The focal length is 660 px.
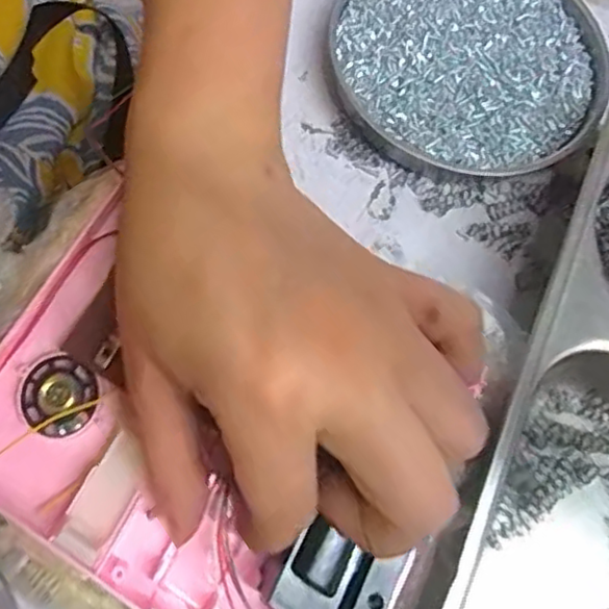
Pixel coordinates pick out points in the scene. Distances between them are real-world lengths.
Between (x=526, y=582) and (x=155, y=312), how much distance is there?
18.4 centimetres

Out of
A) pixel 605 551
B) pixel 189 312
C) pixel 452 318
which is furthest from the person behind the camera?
pixel 605 551

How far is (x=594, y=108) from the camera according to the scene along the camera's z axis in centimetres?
33.0

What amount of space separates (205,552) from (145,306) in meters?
0.101

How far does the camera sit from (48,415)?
24.4 cm

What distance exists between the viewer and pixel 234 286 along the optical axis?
0.621 ft

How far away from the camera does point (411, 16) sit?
325 millimetres

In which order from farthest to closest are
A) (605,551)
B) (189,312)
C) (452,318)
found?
(605,551) > (452,318) > (189,312)

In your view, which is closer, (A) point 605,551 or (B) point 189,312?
(B) point 189,312

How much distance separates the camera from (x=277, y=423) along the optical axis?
18.6 cm

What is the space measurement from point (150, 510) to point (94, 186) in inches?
4.95

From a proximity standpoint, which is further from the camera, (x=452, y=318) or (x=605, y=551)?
(x=605, y=551)

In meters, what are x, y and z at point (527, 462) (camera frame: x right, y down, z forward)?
(0.086, 0.057, 0.298)

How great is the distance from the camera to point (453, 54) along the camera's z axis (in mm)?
331

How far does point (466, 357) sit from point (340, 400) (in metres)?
0.048

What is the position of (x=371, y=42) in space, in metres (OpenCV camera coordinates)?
(0.034, -0.136, 0.323)

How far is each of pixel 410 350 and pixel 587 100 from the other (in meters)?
0.202

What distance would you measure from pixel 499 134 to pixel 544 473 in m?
0.149

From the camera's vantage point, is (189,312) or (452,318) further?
(452,318)

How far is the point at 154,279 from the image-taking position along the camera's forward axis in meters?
0.198

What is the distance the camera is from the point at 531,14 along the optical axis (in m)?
0.337

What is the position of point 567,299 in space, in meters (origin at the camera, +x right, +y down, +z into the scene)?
(0.101, -0.006, 0.281)

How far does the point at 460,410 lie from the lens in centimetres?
20.5
